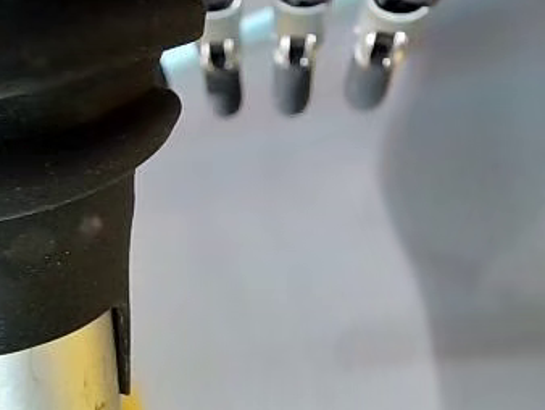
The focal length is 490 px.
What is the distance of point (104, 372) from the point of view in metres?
0.088

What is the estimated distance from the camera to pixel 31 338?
0.074m

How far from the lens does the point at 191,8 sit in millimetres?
68

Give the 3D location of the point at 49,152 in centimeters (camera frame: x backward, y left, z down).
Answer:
(-5.6, 2.7, -0.6)

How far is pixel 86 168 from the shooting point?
0.059m

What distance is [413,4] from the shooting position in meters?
0.138

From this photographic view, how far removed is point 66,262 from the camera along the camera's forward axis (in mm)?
70

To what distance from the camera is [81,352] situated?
8.2 cm

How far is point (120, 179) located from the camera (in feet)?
0.223

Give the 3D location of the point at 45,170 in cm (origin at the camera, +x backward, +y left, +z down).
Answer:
(-5.6, 2.7, -0.4)

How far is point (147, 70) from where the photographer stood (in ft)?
0.222

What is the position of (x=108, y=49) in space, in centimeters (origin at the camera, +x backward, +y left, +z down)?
(-5.4, 1.9, -1.8)
